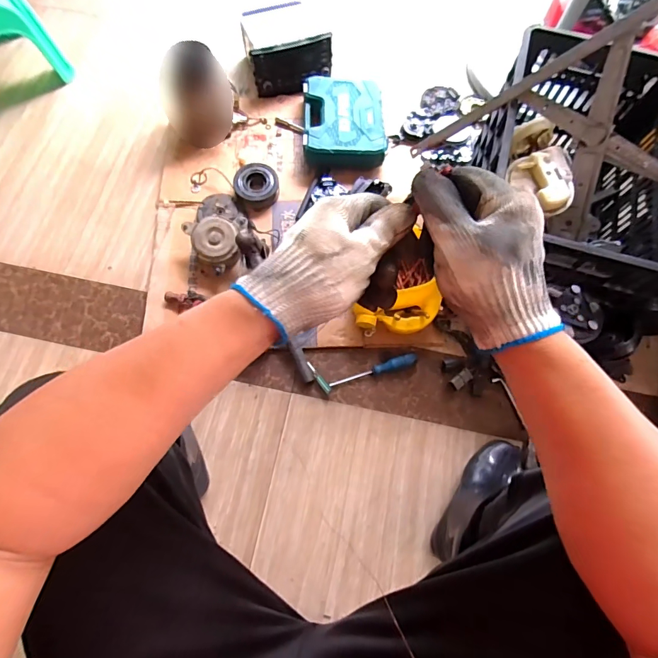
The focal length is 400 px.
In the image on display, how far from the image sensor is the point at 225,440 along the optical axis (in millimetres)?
787

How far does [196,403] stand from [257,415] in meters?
0.55

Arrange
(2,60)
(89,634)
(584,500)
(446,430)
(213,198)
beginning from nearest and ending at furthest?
(584,500) → (89,634) → (446,430) → (213,198) → (2,60)

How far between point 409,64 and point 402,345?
853mm

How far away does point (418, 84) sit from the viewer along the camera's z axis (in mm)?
1118

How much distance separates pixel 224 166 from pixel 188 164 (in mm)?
92

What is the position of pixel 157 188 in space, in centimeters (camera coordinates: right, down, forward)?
(-42.2, -34.6, 98.4)

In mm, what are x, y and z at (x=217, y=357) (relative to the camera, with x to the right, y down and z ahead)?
(-72, 18, 259)

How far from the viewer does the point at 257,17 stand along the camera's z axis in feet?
3.45

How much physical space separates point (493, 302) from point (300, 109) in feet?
3.31

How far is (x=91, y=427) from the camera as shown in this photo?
22.3cm

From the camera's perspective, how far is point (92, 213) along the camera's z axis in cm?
96.6

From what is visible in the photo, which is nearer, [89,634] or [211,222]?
[89,634]

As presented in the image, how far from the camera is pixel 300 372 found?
0.82 meters

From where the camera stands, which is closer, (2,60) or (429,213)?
(429,213)

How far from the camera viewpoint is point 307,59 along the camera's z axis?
1.04 m

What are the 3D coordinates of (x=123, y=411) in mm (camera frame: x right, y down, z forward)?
(-119, 48, 232)

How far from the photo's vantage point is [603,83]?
26.05 inches

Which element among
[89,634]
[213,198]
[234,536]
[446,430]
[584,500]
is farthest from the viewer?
[213,198]

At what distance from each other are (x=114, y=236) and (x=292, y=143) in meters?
0.50

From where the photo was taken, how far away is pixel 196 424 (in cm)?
79.5

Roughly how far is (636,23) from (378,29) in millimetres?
785

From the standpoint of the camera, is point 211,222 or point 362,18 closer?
point 211,222
